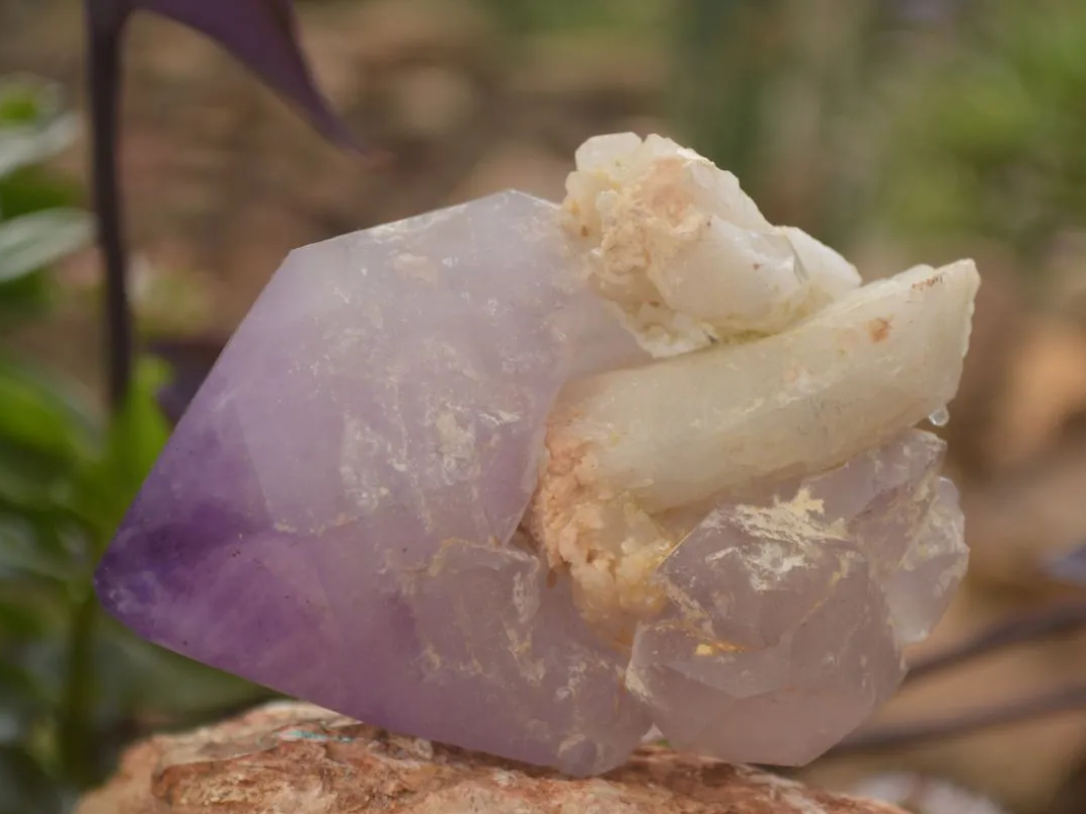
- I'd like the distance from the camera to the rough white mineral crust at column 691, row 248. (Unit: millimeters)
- around 216 millimeters
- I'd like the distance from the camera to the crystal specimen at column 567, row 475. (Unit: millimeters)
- around 221 millimeters
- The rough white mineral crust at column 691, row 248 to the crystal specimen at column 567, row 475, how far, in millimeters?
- around 26 millimeters
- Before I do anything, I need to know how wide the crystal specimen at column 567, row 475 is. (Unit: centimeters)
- around 8.4 centimeters
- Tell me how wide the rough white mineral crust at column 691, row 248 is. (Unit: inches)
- around 0.8 inches
